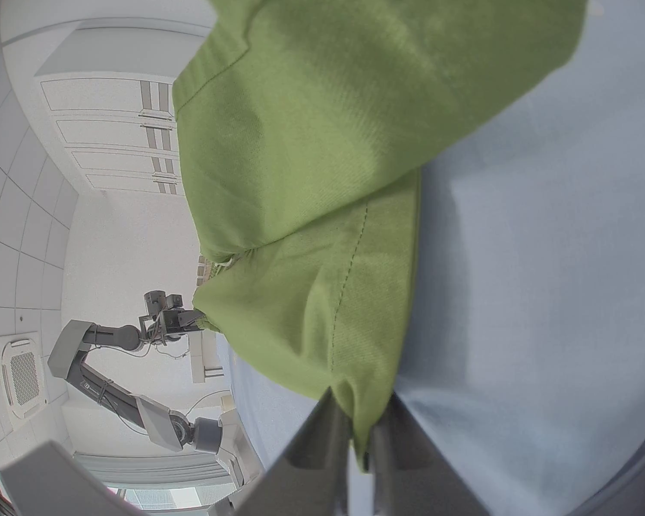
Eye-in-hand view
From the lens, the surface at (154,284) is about two hundred sixty-nine centimetres away.
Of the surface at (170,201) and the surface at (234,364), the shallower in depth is the surface at (234,364).
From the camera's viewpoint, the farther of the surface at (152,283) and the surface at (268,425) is the surface at (152,283).
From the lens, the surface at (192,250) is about two hundred seventy-four centimetres away.
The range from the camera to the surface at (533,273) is four centimetres.
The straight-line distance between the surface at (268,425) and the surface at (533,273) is twenty-nine centimetres.
